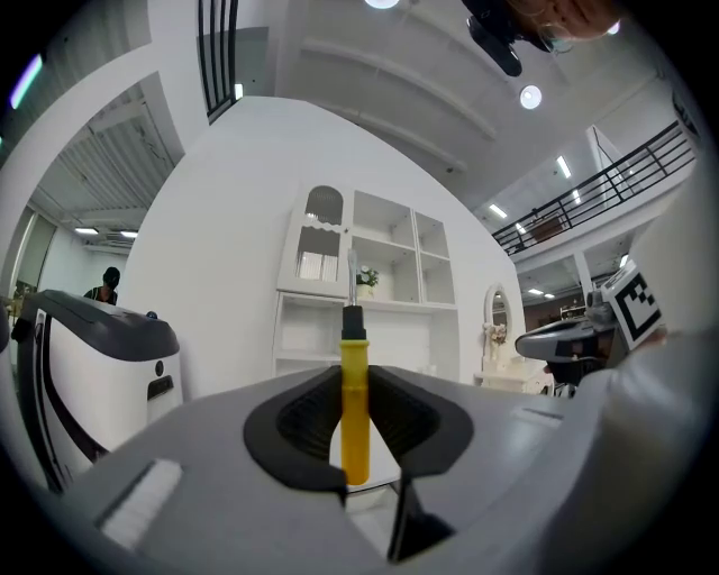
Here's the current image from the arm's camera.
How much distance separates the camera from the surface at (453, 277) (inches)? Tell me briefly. I'd say 38.6 inches.
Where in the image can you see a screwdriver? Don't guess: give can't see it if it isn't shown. (353, 410)
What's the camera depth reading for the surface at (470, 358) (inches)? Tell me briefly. Estimated at 46.9 inches.
